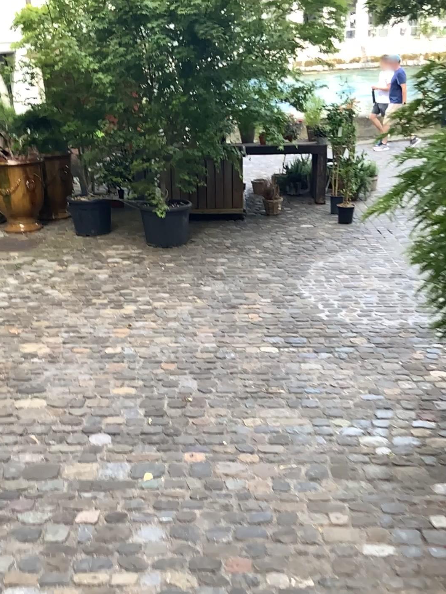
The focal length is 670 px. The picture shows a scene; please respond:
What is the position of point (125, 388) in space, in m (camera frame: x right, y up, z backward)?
(-0.51, -0.48, -3.49)

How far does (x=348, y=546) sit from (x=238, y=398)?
1191 mm

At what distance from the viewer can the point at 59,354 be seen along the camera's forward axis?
392cm

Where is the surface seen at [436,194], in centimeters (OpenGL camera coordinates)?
(44, 21, -139)

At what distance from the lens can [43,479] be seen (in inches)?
106

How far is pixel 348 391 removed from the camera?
347 centimetres

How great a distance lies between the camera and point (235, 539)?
7.70 ft

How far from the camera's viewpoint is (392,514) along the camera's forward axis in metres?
2.50

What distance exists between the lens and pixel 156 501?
2554 mm

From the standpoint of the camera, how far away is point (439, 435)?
3.06 meters

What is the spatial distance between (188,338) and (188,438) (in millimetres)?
1214

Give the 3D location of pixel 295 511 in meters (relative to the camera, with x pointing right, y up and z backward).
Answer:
(0.27, -0.82, -2.51)

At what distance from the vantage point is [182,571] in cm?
219

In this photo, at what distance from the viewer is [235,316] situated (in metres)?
4.54
